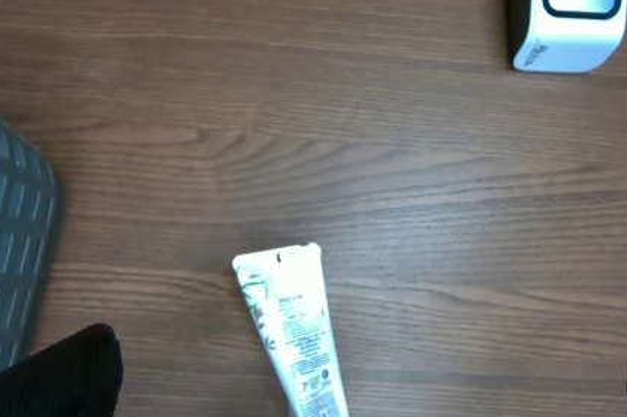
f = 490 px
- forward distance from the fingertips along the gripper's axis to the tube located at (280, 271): 245 mm.
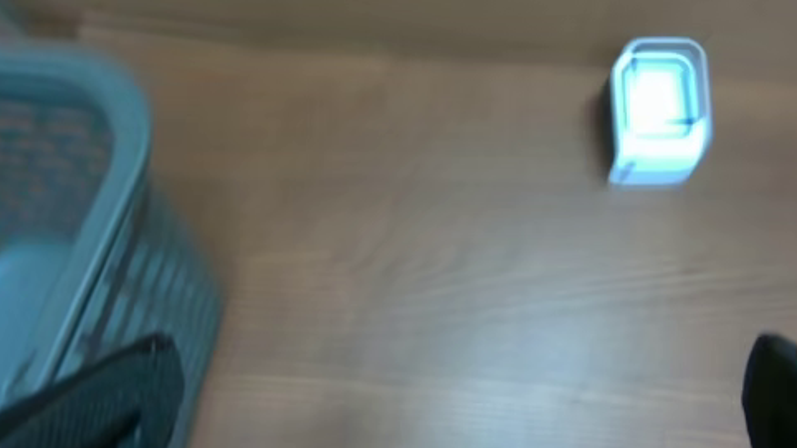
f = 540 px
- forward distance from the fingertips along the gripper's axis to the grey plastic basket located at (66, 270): 134 mm.
